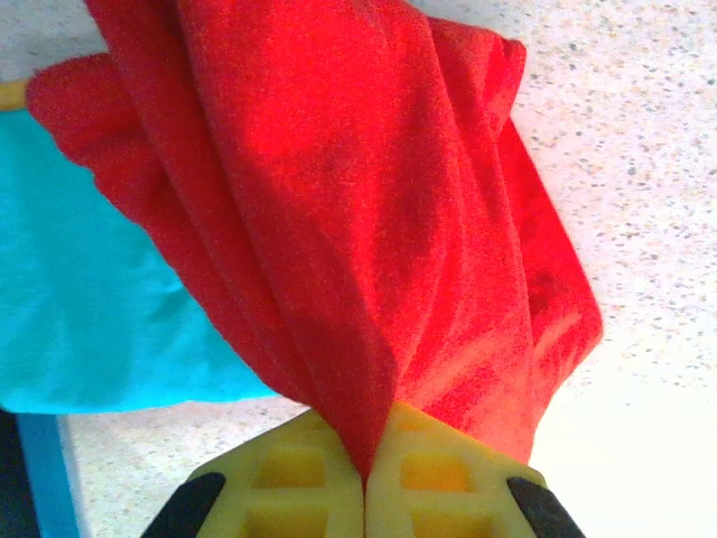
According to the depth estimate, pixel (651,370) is 273 mm from the camera.
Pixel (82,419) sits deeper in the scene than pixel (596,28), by 118 mm.
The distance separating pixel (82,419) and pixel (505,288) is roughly 378 mm.
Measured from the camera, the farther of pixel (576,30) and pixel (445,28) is pixel (576,30).
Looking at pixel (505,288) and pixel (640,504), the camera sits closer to pixel (505,288).
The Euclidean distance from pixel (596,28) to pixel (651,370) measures 213 mm.
